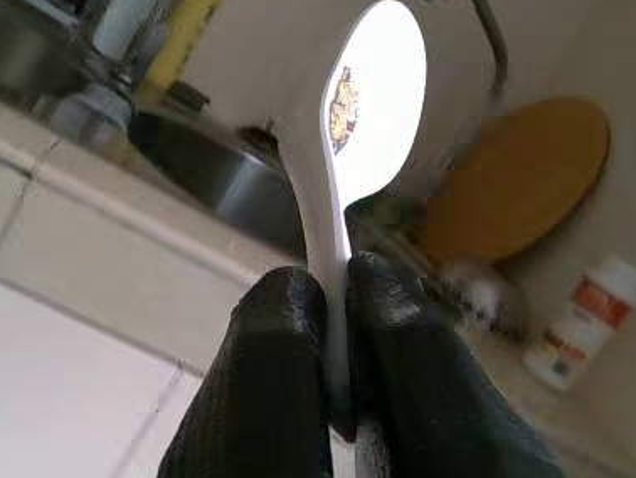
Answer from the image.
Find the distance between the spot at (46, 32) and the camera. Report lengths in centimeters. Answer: about 79.6 cm
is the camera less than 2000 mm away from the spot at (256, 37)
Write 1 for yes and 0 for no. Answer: 1
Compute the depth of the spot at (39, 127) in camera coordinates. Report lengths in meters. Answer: about 0.462 m
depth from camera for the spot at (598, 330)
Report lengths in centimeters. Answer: about 66.4 cm
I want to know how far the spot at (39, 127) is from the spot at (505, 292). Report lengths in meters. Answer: about 0.525 m
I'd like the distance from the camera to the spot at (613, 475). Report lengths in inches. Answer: about 22.0 in
